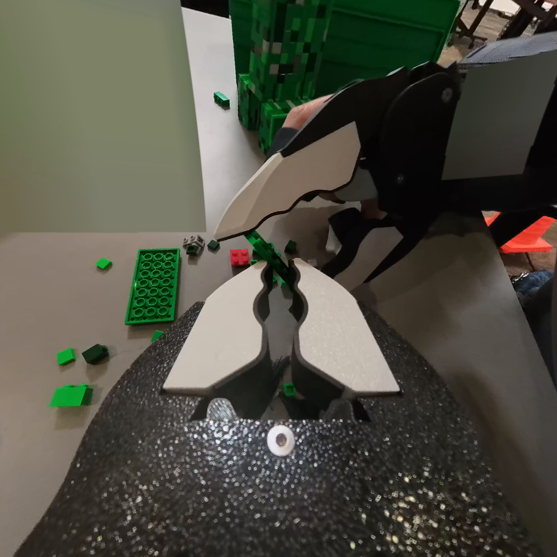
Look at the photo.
[request] Estimate the real-world distance between the spot at x=360, y=339 and the spot at x=280, y=314. Tell me briefly.
[reply] Estimated: 0.114 m.
[request] what depth is the spot at x=473, y=376 at
Tell me briefly.
[reply] The spot at x=473, y=376 sits about 0.186 m away.
[request] Judging by depth only, is the spot at x=116, y=396 nearer to the viewer than the spot at x=347, y=104? Return a boolean.
[reply] True
[request] Does the gap between the lens and the spot at x=360, y=339 exceed 0.15 m? Return a boolean.
[reply] False
